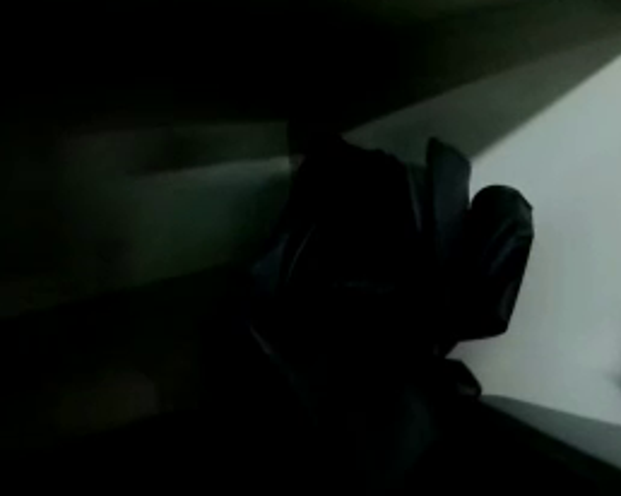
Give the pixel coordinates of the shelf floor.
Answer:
[607, 92]

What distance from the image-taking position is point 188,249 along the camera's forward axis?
1.202ft

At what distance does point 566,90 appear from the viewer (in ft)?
0.520

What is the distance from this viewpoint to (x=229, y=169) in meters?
0.368

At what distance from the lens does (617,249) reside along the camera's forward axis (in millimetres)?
160

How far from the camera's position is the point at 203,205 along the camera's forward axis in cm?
36.4

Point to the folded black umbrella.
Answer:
(393, 258)

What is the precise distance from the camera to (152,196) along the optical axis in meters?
0.332

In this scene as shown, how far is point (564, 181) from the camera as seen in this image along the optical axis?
17.6 centimetres
